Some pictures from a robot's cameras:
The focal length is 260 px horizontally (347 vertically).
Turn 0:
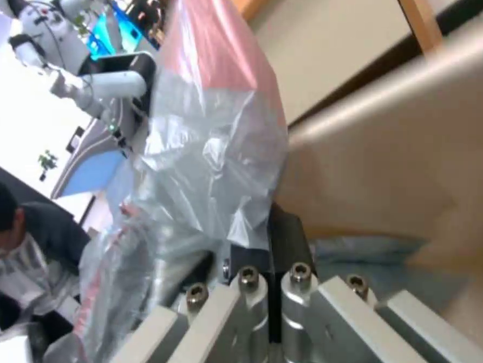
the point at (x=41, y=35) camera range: 1.63 meters
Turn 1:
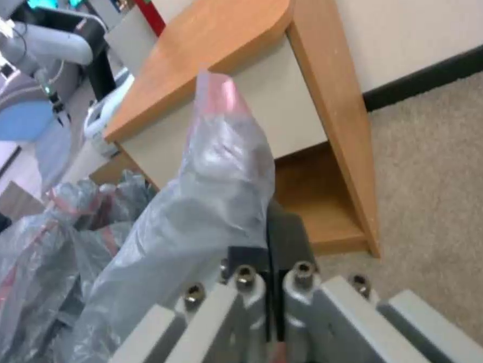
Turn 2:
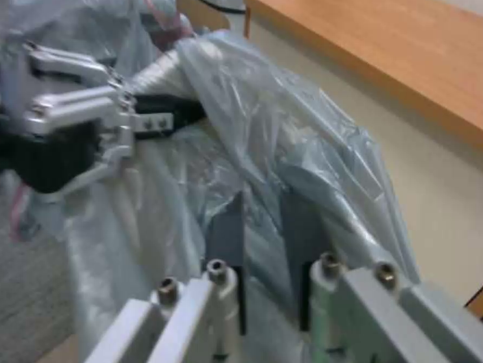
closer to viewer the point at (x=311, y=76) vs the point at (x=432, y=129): the point at (x=432, y=129)
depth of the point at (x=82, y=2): 0.56 meters
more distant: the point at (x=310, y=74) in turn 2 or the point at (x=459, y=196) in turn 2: the point at (x=310, y=74) in turn 2
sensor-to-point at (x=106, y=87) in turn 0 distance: 1.77 meters
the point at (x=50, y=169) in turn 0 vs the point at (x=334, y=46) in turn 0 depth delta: 4.90 meters
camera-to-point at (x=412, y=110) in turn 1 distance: 0.69 meters
